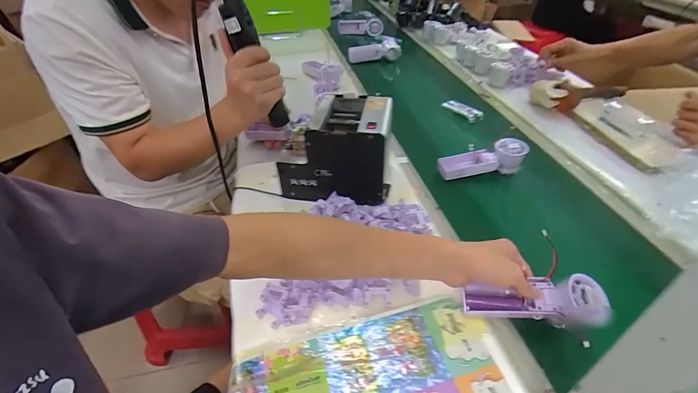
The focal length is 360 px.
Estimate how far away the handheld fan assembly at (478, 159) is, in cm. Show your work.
Edge pixels: (437, 161), (529, 152)
Physical size ~ 18.6 cm
Apparent size = sqrt((529 - 437)**2 + (161 - 152)**2) = 92 px
Depth = focal length * physical size / apparent size = 360 * 18.6 / 92 = 72.8 cm
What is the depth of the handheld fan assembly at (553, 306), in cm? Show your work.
Edge pixels: (463, 300), (609, 300)
Physical size ~ 17.4 cm
Apparent size = 609 - 463 = 146 px
Depth = focal length * physical size / apparent size = 360 * 17.4 / 146 = 42.9 cm
